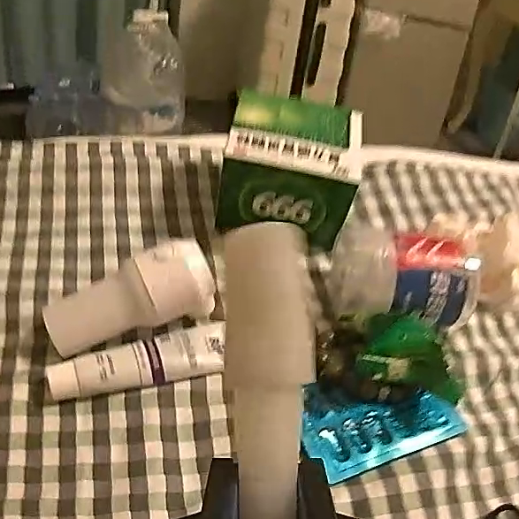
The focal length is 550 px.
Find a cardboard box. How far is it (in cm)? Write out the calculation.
Pixel: (290, 153)
Endpoints: (224, 157), (358, 184)
Apparent size = sqrt((358 - 224)^2 + (184 - 157)^2) = 137 px
Physical size ≈ 8.6 cm
Depth = focal length * physical size / apparent size = 550 * 8.6 / 137 = 34.5 cm
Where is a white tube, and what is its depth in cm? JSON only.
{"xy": [192, 352], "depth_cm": 30.3}
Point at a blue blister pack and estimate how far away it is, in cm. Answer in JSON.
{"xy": [349, 436], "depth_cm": 28.6}
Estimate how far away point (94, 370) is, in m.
0.282
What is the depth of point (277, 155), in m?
0.330
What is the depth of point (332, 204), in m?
0.351
